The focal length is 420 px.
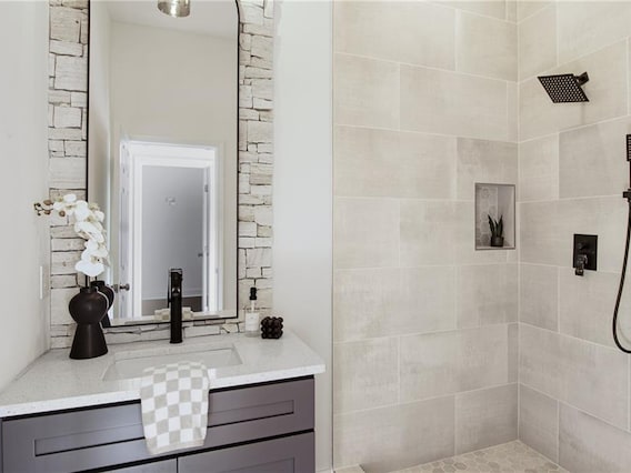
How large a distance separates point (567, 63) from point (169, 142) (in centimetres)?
190

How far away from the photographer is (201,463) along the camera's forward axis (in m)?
1.28

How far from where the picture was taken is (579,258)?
1.92 m

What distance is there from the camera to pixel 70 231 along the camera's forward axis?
1.63 meters

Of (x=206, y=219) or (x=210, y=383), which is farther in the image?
(x=206, y=219)

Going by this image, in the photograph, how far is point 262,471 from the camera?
4.43ft

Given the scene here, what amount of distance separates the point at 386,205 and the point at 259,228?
63cm

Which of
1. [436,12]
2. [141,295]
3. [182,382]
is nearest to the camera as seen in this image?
[182,382]

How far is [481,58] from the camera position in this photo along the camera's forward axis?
2228 mm

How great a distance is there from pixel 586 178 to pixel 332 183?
1179 mm

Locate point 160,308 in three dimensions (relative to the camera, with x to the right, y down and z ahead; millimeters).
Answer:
(-630, 292, 1743)

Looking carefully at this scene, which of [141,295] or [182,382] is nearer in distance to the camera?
[182,382]

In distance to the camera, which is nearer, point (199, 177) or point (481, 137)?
point (199, 177)

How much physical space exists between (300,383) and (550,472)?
58.1 inches

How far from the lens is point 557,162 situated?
207 cm

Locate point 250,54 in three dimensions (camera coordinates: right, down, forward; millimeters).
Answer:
(-281, -789, 1846)

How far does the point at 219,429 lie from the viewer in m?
1.30

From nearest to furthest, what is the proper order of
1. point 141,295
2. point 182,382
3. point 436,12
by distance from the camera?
point 182,382, point 141,295, point 436,12

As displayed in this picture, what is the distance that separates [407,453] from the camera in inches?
82.0

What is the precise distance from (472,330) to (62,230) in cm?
195

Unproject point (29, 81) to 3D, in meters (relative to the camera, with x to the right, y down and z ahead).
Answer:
(-0.95, -0.51, 1.43)

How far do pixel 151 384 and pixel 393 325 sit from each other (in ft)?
3.88

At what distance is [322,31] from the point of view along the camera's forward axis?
1.96 metres
